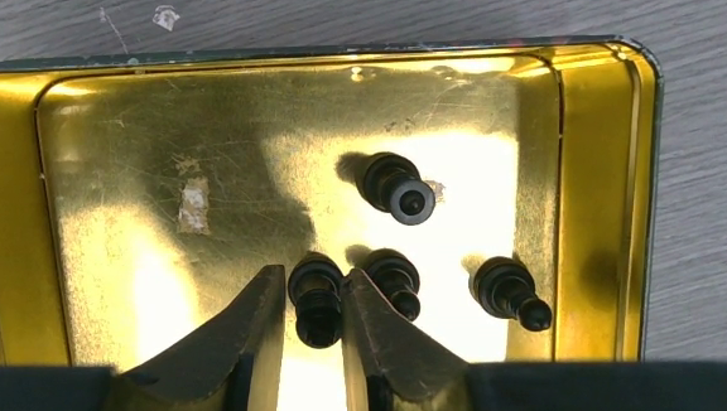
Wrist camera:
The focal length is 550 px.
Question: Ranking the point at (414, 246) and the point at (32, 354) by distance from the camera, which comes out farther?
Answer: the point at (414, 246)

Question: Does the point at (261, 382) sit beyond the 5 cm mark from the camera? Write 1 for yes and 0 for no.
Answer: 1

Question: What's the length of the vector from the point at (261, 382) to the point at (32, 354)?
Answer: 9.8 cm

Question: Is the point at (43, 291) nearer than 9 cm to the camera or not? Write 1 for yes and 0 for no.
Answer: 0

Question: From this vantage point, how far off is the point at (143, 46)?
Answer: 16.9 cm

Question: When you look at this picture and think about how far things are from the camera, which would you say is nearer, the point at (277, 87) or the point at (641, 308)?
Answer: the point at (641, 308)

